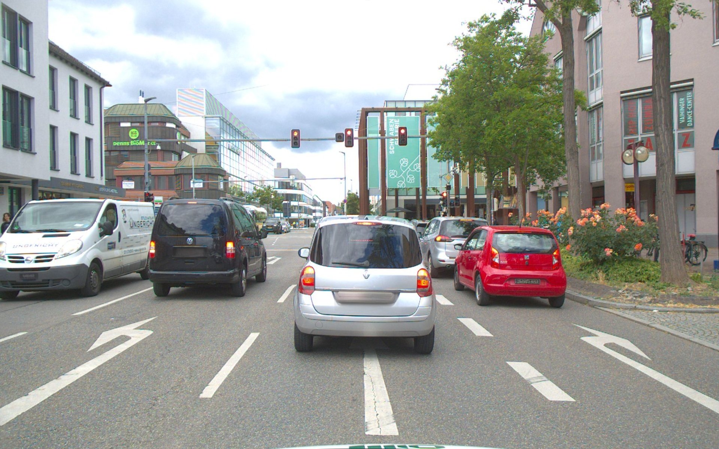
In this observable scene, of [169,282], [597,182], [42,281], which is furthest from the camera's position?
[597,182]

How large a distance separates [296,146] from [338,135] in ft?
8.04

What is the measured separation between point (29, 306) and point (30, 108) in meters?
18.9

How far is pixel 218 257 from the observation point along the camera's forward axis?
431 inches

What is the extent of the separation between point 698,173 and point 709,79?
3.91 meters

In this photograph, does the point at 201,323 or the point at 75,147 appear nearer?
the point at 201,323

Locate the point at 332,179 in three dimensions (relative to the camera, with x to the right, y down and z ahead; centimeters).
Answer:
(-352, -425, 6526)

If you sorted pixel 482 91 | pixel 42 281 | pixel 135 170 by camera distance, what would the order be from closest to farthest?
pixel 42 281 < pixel 482 91 < pixel 135 170

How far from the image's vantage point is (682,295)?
36.0ft

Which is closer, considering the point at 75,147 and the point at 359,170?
the point at 75,147

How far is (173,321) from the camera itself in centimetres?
905

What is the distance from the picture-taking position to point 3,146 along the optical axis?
24064 millimetres

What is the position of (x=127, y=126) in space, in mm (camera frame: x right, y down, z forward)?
(-30432, -11583, 77479)

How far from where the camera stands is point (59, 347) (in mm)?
7153

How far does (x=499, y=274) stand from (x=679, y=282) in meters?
4.60

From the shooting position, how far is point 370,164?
213 feet

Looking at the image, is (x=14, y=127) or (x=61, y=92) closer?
(x=14, y=127)

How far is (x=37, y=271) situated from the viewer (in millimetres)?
11878

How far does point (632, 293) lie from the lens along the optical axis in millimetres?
11483

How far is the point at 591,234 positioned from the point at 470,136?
989 centimetres

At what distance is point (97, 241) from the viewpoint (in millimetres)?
12452

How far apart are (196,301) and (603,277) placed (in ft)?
28.2

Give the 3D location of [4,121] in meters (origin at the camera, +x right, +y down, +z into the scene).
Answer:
(-14.44, -3.78, 24.19)
